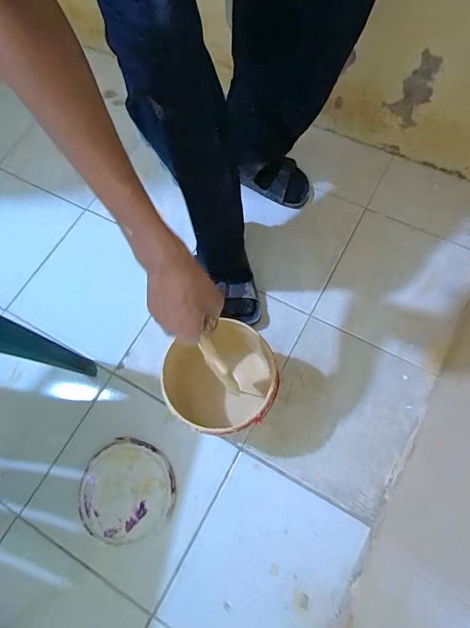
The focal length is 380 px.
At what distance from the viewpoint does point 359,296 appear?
79.7cm

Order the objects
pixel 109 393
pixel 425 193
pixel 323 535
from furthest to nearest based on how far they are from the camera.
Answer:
pixel 425 193 > pixel 109 393 > pixel 323 535

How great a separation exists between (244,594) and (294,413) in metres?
0.306

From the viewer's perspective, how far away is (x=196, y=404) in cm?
72.2

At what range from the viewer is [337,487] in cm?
67.8

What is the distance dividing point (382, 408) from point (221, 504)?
13.52 inches

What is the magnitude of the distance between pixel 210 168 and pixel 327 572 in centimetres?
69.2

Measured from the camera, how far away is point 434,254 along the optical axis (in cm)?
80.1

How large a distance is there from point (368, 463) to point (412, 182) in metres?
0.646

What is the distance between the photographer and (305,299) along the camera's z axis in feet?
2.641

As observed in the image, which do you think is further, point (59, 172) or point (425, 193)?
point (59, 172)

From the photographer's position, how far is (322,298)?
802 mm

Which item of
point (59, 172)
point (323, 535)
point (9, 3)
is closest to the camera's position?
point (9, 3)

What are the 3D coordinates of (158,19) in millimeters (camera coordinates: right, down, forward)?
(-75, -290, 376)

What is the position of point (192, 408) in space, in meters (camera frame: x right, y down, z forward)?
(-0.080, 0.179, 0.722)

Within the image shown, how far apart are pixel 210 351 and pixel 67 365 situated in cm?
40.5

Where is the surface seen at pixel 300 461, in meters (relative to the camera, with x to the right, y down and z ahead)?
(0.121, 0.271, 0.701)

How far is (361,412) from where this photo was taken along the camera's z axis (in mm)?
718

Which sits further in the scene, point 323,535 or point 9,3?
point 323,535

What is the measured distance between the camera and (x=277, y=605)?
62.1cm

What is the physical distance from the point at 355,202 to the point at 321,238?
0.434 ft

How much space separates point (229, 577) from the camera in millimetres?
640

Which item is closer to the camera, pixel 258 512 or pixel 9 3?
pixel 9 3
